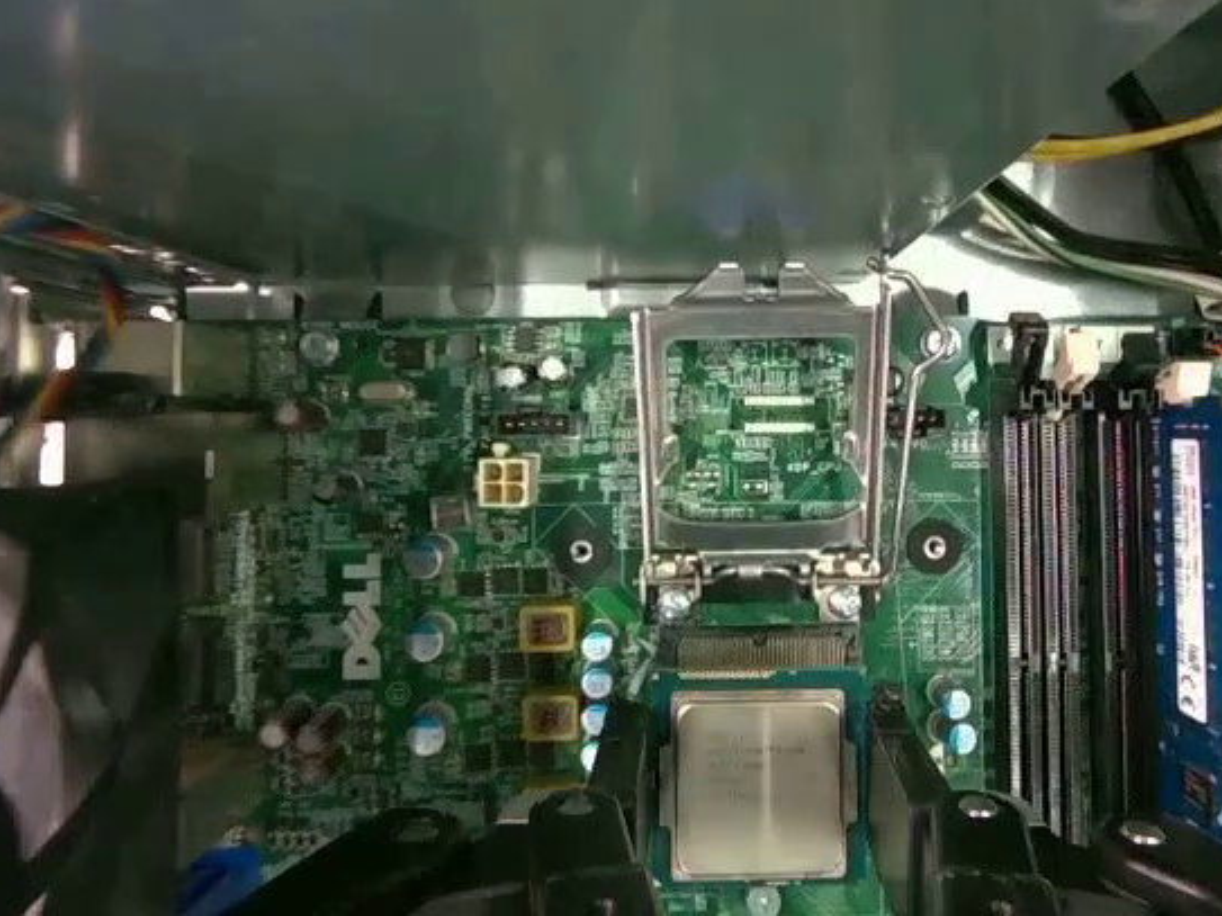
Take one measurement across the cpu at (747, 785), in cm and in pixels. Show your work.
Actual size ≈ 2.9 cm
Edges: (671, 785), (849, 785)
Size in the image = 849 − 671 = 178 px
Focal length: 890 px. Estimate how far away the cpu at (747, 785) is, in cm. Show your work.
Depth = focal length × actual size ÷ size in the image = 890 × 2.9 ÷ 178 = 14.5 cm
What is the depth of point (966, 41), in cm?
7.3
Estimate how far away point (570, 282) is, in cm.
19.2
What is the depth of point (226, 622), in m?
0.186
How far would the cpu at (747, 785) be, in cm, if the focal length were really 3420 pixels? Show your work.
Depth = focal length × actual size ÷ size in the image = 3420 × 2.9 ÷ 178 = 55.7 cm
